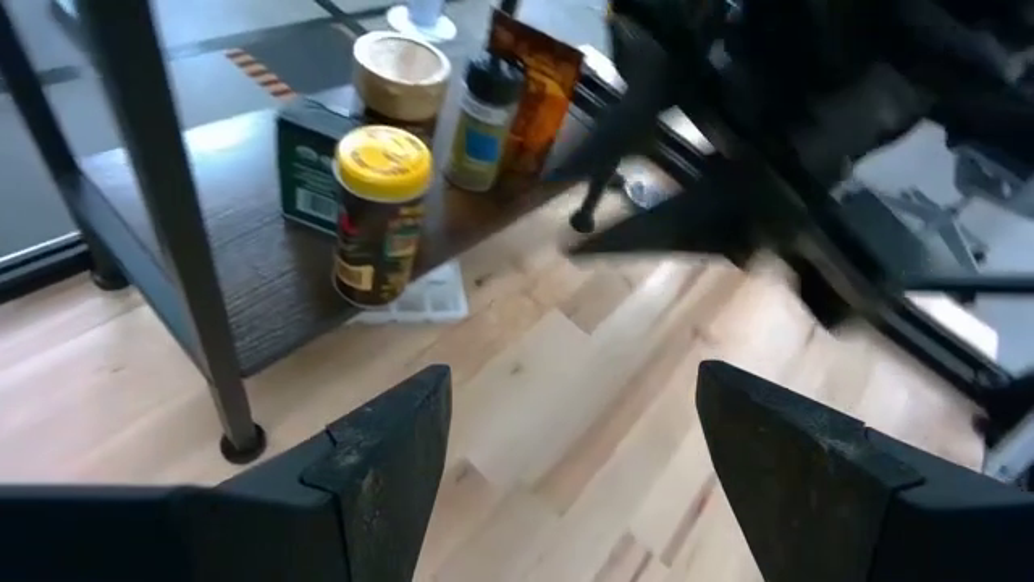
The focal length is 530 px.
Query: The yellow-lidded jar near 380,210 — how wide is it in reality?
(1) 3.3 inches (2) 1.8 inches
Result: 2
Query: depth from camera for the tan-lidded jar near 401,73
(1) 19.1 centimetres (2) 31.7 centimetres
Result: 2
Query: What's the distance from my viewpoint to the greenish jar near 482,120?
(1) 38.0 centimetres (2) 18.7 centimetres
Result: 1
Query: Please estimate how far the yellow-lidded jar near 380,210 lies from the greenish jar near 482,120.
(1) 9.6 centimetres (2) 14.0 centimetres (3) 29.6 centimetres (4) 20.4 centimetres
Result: 2
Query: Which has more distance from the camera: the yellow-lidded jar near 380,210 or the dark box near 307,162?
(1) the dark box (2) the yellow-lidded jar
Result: 1
